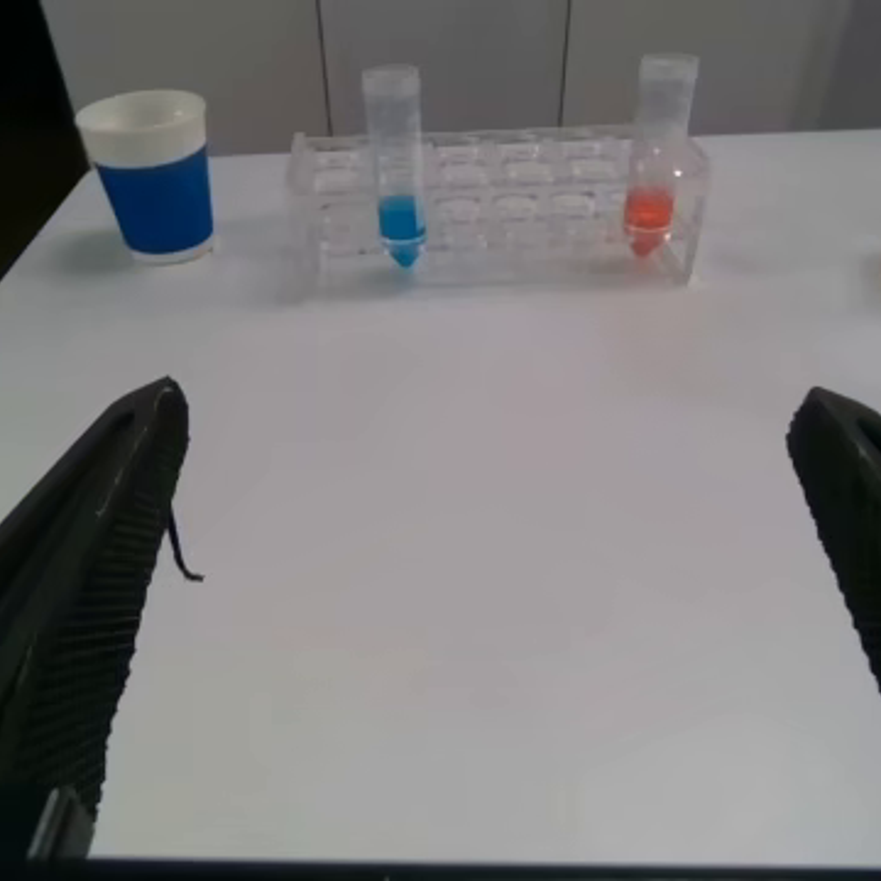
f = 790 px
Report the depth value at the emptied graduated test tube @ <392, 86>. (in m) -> Roughly 0.428 m.
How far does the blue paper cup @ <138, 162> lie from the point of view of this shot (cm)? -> Around 46.9 cm.
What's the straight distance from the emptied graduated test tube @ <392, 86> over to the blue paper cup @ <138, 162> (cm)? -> My estimate is 16.0 cm.
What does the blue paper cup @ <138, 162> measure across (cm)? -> Around 6.3 cm across.
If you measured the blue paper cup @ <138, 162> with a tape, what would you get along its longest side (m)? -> Maybe 0.109 m.
